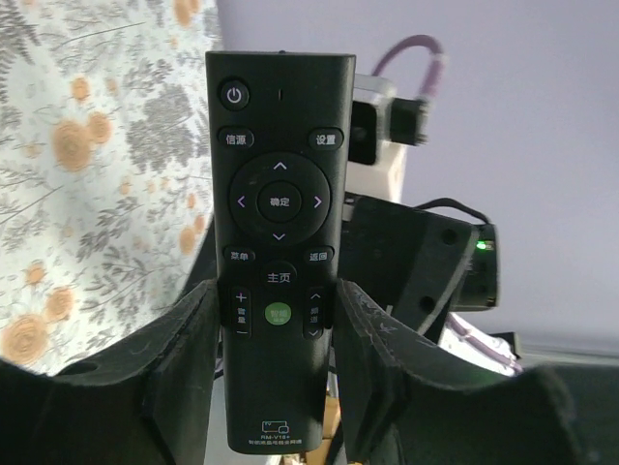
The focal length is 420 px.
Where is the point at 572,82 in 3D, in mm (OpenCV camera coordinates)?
(369, -210, 603)

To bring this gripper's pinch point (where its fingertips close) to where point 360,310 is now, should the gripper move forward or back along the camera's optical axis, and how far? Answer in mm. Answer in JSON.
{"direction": "back", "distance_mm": 41}

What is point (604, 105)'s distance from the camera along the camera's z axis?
23.85 inches

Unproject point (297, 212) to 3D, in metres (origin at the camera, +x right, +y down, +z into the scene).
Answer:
(-0.004, -0.006, 0.122)

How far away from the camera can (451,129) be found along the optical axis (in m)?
0.67

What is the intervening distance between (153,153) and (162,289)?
16.5 centimetres

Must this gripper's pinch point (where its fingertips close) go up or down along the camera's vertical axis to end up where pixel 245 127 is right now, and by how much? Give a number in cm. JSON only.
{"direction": "up", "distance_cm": 4.8}

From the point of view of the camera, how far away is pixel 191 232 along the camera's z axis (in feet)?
1.88

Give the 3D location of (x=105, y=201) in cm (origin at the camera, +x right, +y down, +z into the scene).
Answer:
(-20.6, -3.1, 40.9)

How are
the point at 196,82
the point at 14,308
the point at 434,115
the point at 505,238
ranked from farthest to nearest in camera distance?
1. the point at 505,238
2. the point at 434,115
3. the point at 196,82
4. the point at 14,308

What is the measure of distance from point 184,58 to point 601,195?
25.75 inches

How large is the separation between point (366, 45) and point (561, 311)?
0.58m

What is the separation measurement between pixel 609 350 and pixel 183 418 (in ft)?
3.06

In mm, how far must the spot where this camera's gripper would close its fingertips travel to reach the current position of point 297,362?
26

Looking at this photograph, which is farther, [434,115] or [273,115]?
[434,115]

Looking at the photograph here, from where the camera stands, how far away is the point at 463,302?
27.6cm

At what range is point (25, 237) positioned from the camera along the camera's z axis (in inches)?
12.64

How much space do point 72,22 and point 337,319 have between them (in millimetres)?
392

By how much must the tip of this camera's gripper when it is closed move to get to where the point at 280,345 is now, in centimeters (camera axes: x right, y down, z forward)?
(0.0, 1.8, -0.8)

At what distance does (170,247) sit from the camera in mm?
523

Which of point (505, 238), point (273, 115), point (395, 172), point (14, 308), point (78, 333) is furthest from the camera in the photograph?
point (505, 238)

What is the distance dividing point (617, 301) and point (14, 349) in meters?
0.88

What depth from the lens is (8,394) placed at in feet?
0.11

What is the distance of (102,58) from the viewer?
402 millimetres

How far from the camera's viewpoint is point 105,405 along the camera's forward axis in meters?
0.04

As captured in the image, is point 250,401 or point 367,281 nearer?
point 250,401
